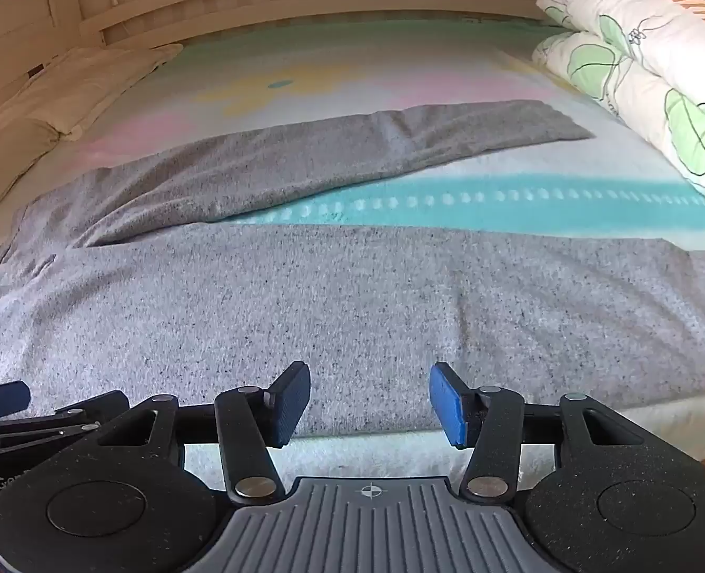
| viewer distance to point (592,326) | 23.0 centimetres |
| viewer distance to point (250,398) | 9.3 centimetres |
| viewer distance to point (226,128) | 54.1 centimetres |
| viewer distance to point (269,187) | 39.2 centimetres |
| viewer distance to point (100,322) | 27.2 centimetres |
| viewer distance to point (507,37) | 91.6 centimetres |
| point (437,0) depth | 103.2 centimetres |
